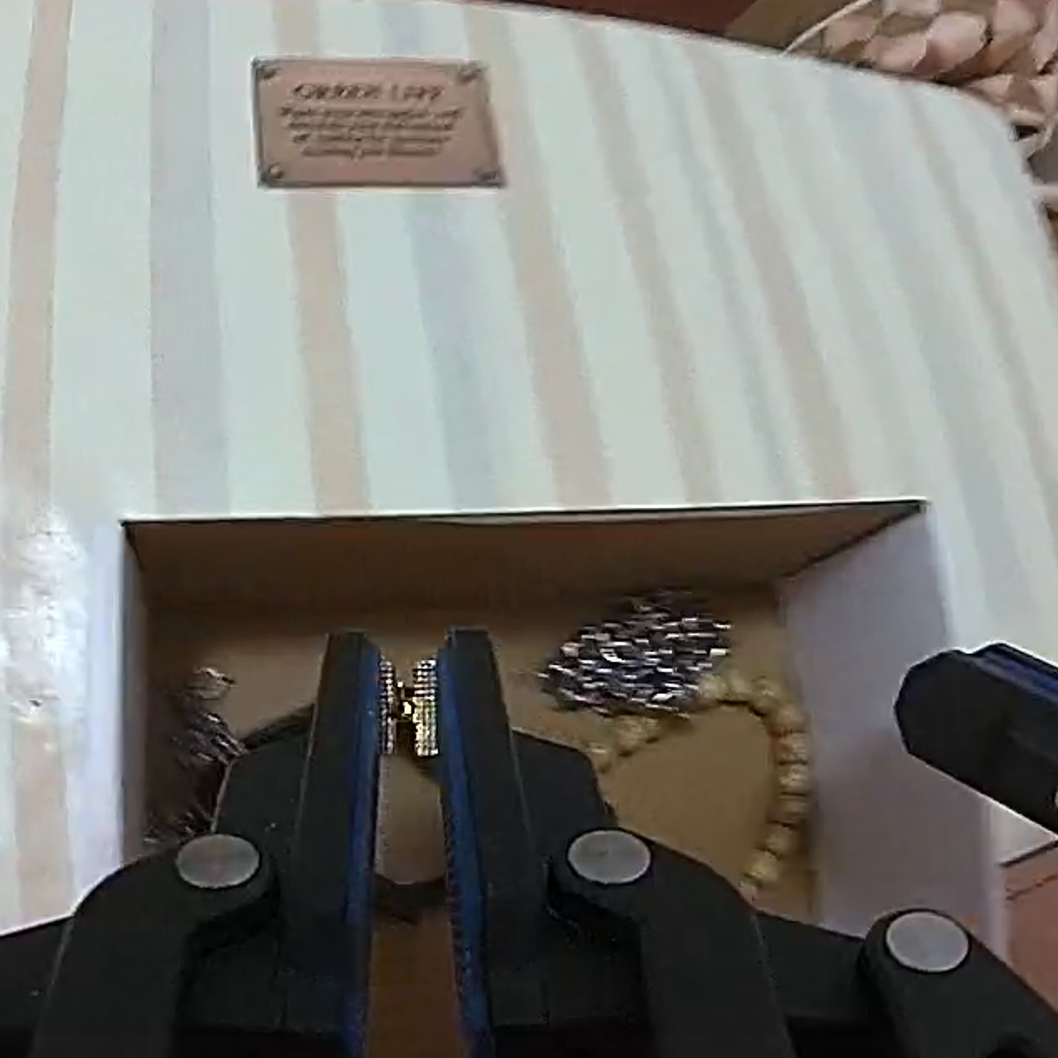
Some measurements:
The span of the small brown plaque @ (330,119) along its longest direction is 74 mm.
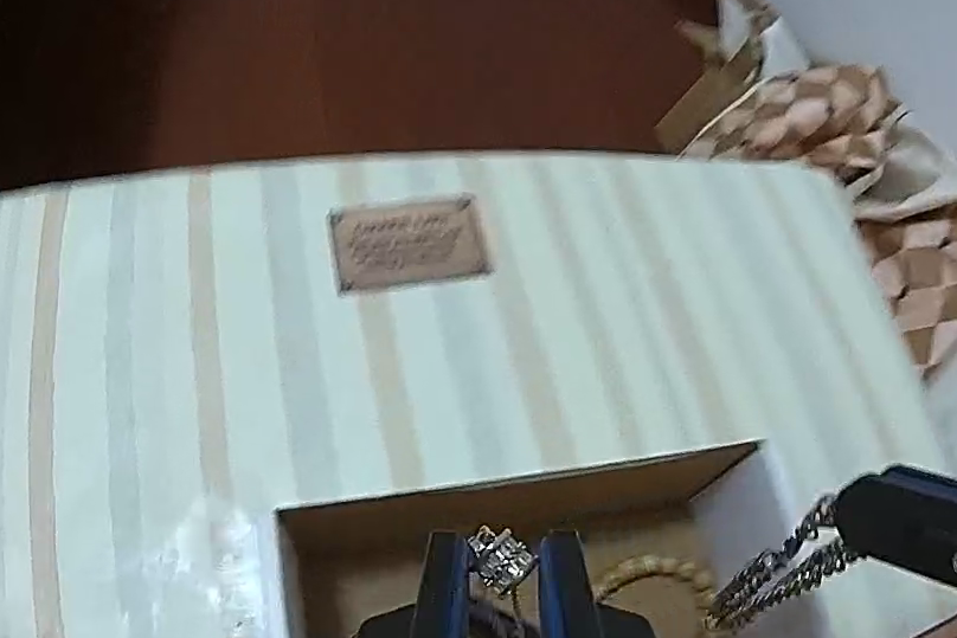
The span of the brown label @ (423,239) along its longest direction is 73 mm.
